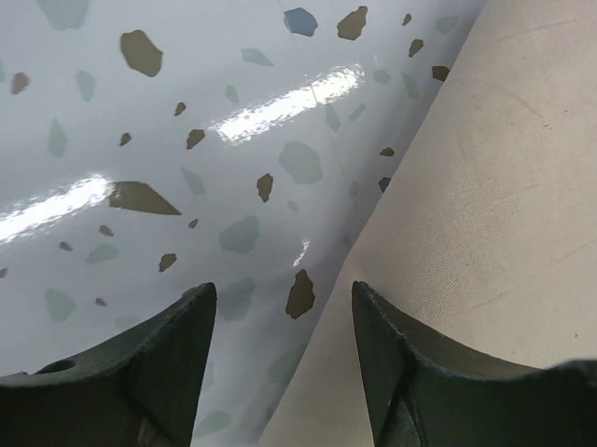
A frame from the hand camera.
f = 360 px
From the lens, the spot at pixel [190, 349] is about 11.1 centimeters away.
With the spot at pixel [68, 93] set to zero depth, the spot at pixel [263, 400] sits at 5.0 centimeters.
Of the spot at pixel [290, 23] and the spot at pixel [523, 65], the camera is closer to the spot at pixel [523, 65].
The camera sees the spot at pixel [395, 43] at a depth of 18.0 centimeters.
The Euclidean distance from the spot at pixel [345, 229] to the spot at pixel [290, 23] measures 10.2 centimeters.
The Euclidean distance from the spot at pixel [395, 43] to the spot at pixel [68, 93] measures 15.0 centimeters.
